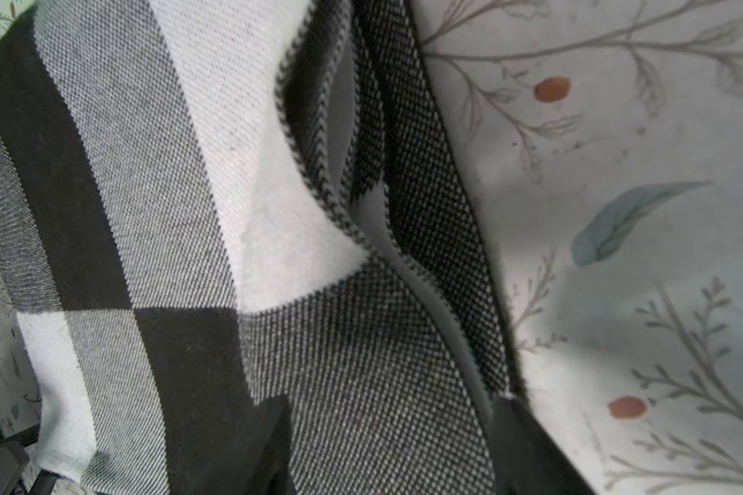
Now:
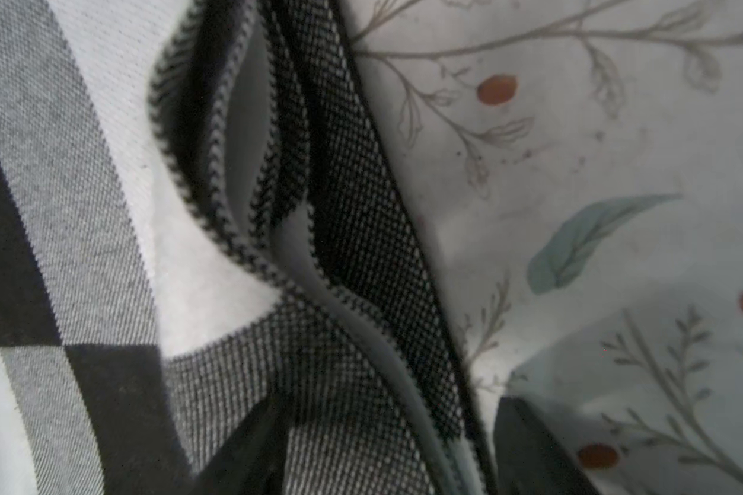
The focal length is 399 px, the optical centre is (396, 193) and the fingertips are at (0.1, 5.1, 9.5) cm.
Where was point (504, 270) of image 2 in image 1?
[551, 244]
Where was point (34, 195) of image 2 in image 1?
[115, 173]
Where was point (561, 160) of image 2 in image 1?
[607, 151]
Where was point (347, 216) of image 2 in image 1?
[411, 196]
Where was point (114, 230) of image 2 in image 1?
[194, 205]
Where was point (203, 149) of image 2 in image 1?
[309, 133]
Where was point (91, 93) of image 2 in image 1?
[182, 83]
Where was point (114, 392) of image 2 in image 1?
[181, 351]
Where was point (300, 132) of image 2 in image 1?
[376, 122]
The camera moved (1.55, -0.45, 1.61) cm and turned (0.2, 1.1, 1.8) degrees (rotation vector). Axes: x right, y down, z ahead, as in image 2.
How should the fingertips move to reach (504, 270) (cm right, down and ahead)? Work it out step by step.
Same point in image 1: (551, 244)
Lens distortion: small
Corrected for the turn = (551, 244) rotated by (-0.2, -1.1, -1.8) degrees = (544, 240)
Disparity in x = 544 - 504 = 40 px
Pixels from centre = 544 - 396 = 148 px
Depth = (focal length * move right - pixels from centre * move ahead) / disparity = (399 * 1.55 - 148 * 1.61) / 40 = (618.45 - 238.28) / 40 = 380.17 / 40 = 9.5 cm
Right of the camera = (x - centre x) * depth / focal length = (504 - 396) * 9.5 / 399 = 2.6 cm
Down from the camera = (y - centre y) * depth / focal length = (270 - 193) * 9.5 / 399 = 1.8 cm
Offset = (right, down, depth) - fingertips = (2.6, 1.8, 9.5) - (0.1, 5.1, 9.5) = (2.5, -3.3, 0.0) cm
Between the fingers? no
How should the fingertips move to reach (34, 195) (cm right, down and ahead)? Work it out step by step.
Same point in image 1: (115, 173)
Lens distortion: small
Corrected for the turn = (115, 173) rotated by (-0.2, -1.1, -1.8) degrees = (103, 183)
Disparity in x = 103 - 34 = 69 px
Pixels from centre = 103 - 396 = -293 px
Depth = (focal length * move right - pixels from centre * move ahead) / disparity = (399 * 1.55 - (-293) * 1.61) / 69 = (618.45 - (-471.73)) / 69 = 1090.18 / 69 = 15.8 cm
Right of the camera = (x - centre x) * depth / focal length = (34 - 396) * 15.8 / 399 = -14.3 cm
Down from the camera = (y - centre y) * depth / focal length = (195 - 193) * 15.8 / 399 = 0.1 cm
Offset = (right, down, depth) - fingertips = (-14.3, 0.1, 15.8) - (0.1, 5.1, 9.5) = (-14.4, -5.0, 6.3) cm
Between the fingers? no
